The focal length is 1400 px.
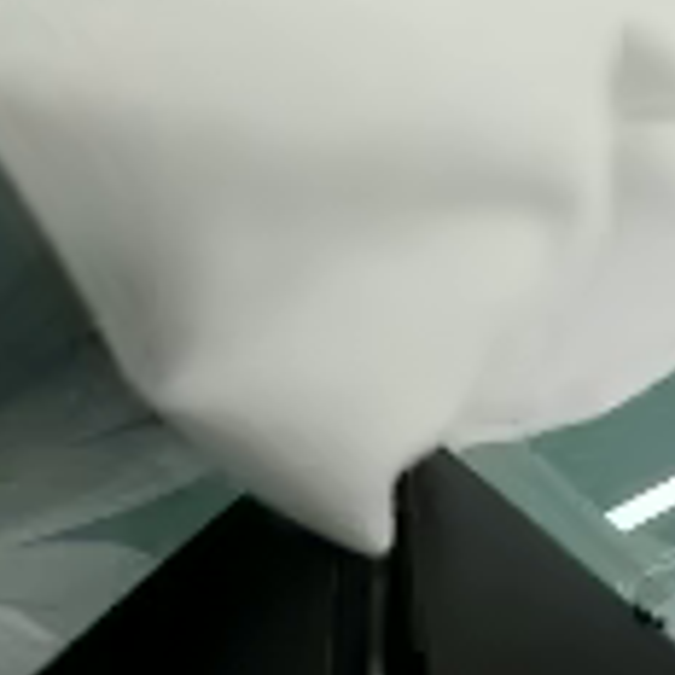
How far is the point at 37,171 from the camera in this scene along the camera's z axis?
12.1cm

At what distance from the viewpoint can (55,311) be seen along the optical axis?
13.1cm

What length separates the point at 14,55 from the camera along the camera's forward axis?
11.1 cm

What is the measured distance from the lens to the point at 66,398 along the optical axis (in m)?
0.140

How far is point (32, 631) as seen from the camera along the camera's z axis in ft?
0.535

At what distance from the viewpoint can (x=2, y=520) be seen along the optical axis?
0.147m

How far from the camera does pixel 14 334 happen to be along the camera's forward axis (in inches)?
5.12
